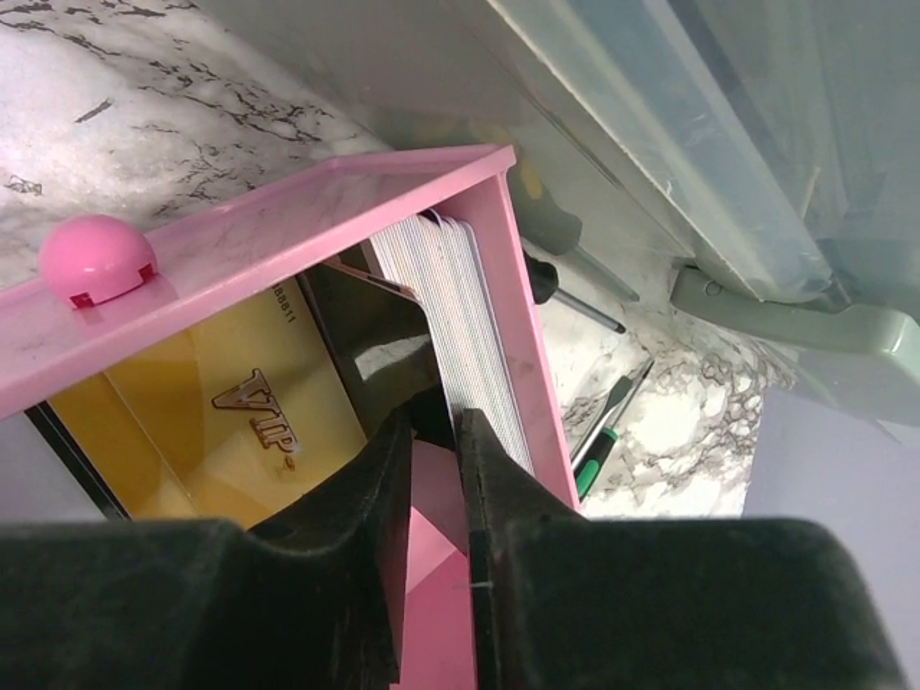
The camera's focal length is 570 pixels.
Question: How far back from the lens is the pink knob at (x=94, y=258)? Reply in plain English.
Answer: From the look of it, the pink knob at (x=94, y=258) is 10.4 cm from the camera.

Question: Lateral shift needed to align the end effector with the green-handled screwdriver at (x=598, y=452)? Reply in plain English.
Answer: Measured sideways from the fingers, the position of the green-handled screwdriver at (x=598, y=452) is 7.5 cm to the right.

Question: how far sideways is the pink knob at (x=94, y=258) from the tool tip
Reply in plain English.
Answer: The lateral offset of the pink knob at (x=94, y=258) from the gripper fingertips is 6.3 cm to the left.

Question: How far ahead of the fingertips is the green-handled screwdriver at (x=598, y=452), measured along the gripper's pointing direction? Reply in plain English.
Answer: In the pointing direction, the distance still to close between the jaws and the green-handled screwdriver at (x=598, y=452) is 6.4 cm.

